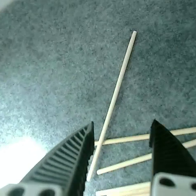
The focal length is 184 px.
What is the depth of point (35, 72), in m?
0.277
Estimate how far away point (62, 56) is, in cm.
26.2
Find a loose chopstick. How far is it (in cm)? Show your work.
Location: (112, 102)
Endpoints: (88, 181), (135, 31)
Apparent span = sqrt((135 - 88)^2 + (181 - 31)^2) = 157 px
Physical span: about 20.1 cm
Distance from the camera = focal length * physical span / apparent span = 184 * 20.1 / 157 = 23.6 cm
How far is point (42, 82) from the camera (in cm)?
27.2
